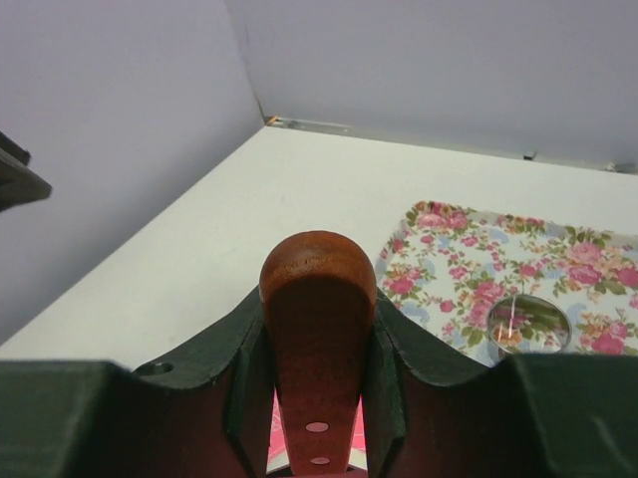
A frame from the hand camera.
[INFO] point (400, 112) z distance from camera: 725 mm
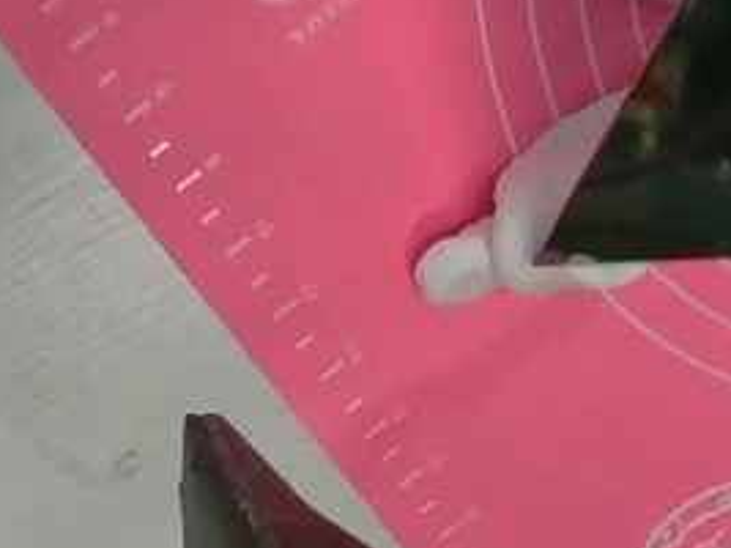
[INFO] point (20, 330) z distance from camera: 251 mm
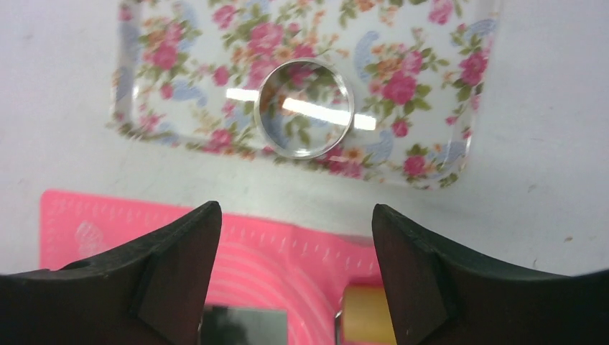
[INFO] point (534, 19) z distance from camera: 221 mm
